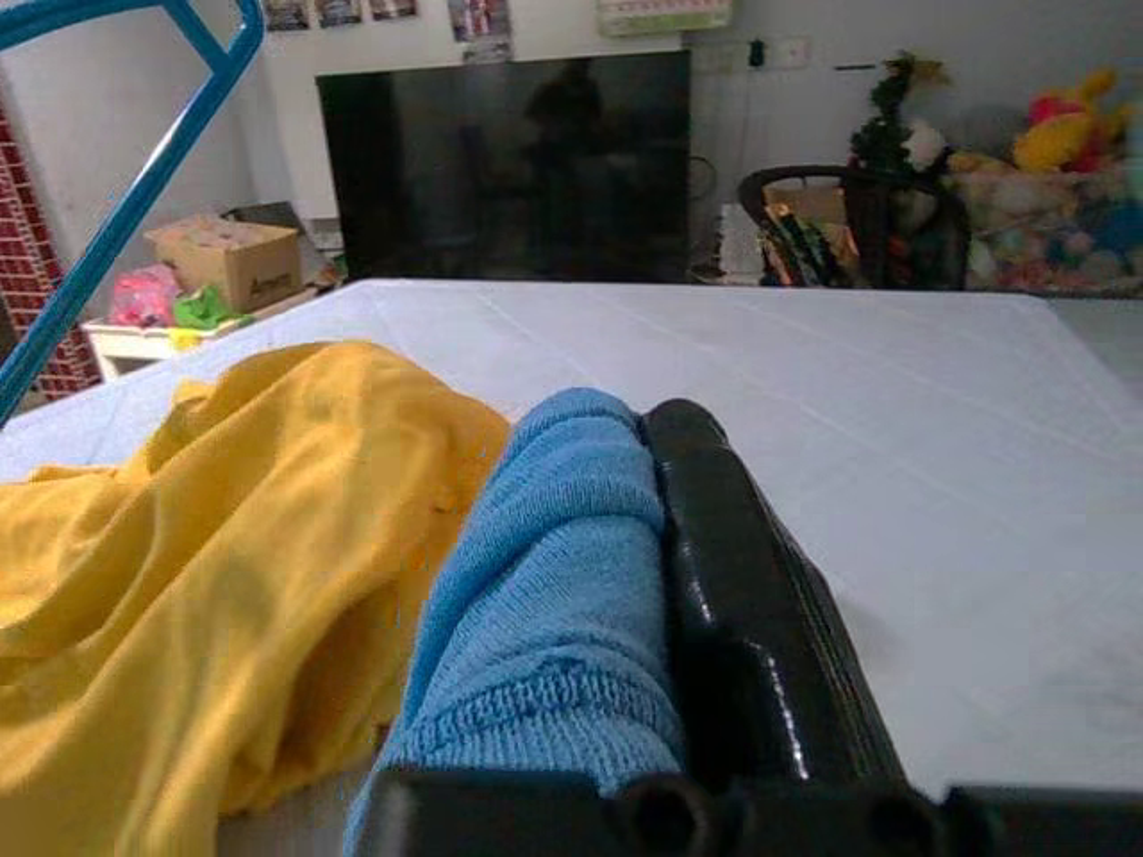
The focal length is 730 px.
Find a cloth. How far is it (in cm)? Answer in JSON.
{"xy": [211, 599], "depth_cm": 20.3}
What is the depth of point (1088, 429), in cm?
44.0
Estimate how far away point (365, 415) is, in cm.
21.7
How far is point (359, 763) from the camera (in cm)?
22.5
